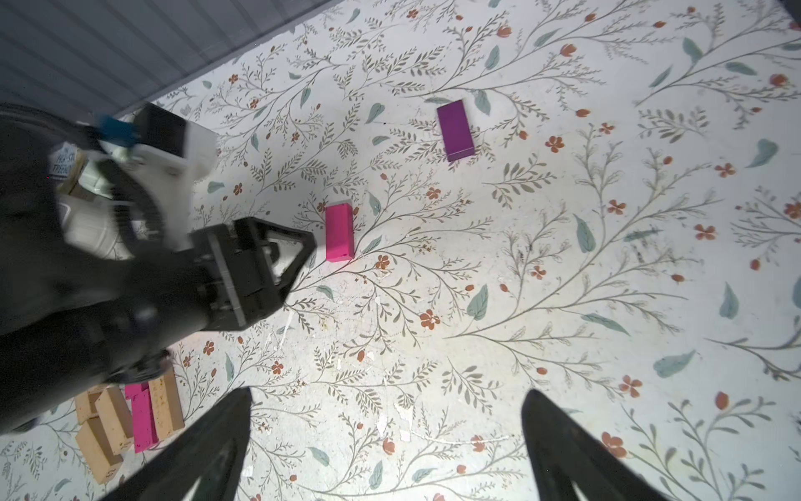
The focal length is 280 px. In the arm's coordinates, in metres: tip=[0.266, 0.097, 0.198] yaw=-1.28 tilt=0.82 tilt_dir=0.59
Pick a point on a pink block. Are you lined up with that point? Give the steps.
Pink block: at (340, 251)
Going straight down, the gripper lands at: (449, 366)
Offset right in the picture ≈ -0.111 m
Offset up in the picture ≈ 0.110 m
Picture right, in the arm's axes = (cos(yaw), sin(yaw)) = (cos(-1.28), sin(-1.28)) = (0.287, -0.958)
Picture up, in the arm's axes = (-sin(yaw), cos(yaw)) = (0.958, 0.287)
Move = offset right × picture right + offset up × picture up = -0.111 × (0.287, -0.958) + 0.110 × (0.958, 0.287) = (0.074, 0.138) m
Target = tip + move = (0.266, 0.097) + (0.074, 0.138) = (0.340, 0.235) m
Length of the move = √(0.074² + 0.138²) = 0.157 m
Lined up (within 0.02 m)? 0.157 ≥ 0.02, so no
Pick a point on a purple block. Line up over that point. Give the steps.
Purple block: at (457, 138)
Going straight down, the gripper lands at: (449, 366)
Offset right in the picture ≈ 0.024 m
Offset up in the picture ≈ 0.215 m
Picture right, in the arm's axes = (cos(yaw), sin(yaw)) = (cos(-1.28), sin(-1.28)) = (0.287, -0.958)
Picture up, in the arm's axes = (-sin(yaw), cos(yaw)) = (0.958, 0.287)
Move = offset right × picture right + offset up × picture up = 0.024 × (0.287, -0.958) + 0.215 × (0.958, 0.287) = (0.213, 0.039) m
Target = tip + move = (0.266, 0.097) + (0.213, 0.039) = (0.479, 0.136) m
Length of the move = √(0.213² + 0.039²) = 0.217 m
Already lined up (within 0.02 m)? 0.217 ≥ 0.02, so no
